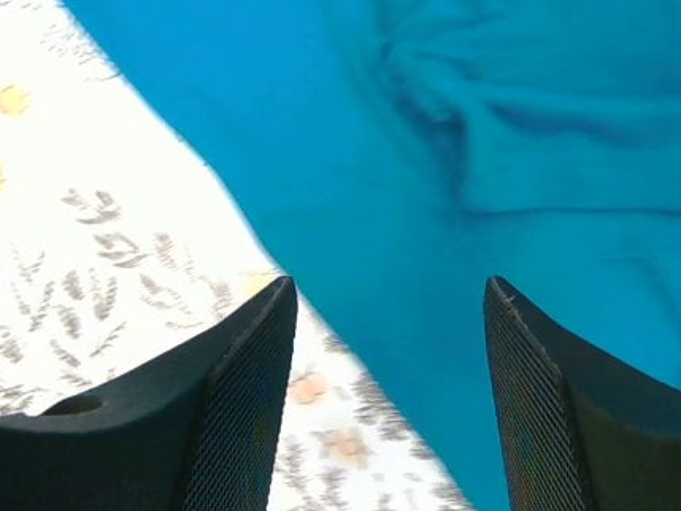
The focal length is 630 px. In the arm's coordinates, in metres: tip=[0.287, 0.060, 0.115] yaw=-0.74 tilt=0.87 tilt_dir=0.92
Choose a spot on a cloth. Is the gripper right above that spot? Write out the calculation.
Cloth: at (388, 53)
Going straight down, the gripper lands at: (417, 258)
Error right in the picture: about -0.011 m
Error up in the picture: about 0.080 m
Picture right, in the arm's axes = (cos(yaw), sin(yaw)) = (cos(-0.74), sin(-0.74)) = (0.738, -0.674)
Picture up, in the arm's axes = (-sin(yaw), cos(yaw)) = (0.674, 0.738)
Move = error right * picture right + error up * picture up = -0.011 * (0.738, -0.674) + 0.080 * (0.674, 0.738) = (0.046, 0.066) m
New position = tip + move = (0.287, 0.060) + (0.046, 0.066) = (0.333, 0.126) m
Length of the move = sqrt(0.046^2 + 0.066^2) = 0.080 m
Lined up (within 0.02 m)? 0.080 >= 0.02, so no
